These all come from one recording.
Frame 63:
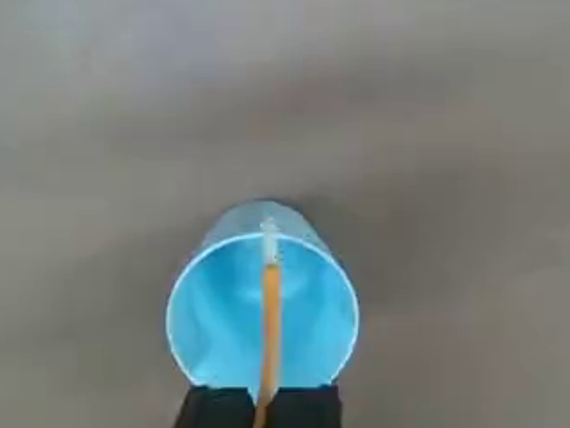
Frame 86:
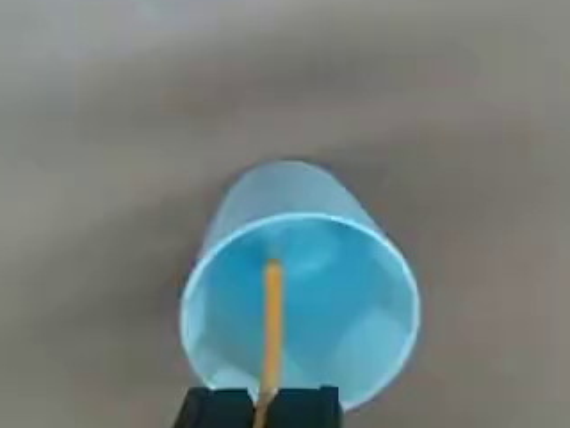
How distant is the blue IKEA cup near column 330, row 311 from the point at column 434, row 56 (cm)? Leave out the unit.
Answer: 11.2
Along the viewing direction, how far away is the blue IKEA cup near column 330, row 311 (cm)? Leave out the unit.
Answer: 27.0
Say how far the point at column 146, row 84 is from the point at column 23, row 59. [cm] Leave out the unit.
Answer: 4.7
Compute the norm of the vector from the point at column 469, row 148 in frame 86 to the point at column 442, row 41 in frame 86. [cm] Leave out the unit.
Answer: 4.7
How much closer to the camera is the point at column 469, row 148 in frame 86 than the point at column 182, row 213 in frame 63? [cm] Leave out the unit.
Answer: 5.2
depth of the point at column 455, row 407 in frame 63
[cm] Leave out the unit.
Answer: 38.5
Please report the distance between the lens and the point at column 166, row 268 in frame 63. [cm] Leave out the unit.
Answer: 35.3
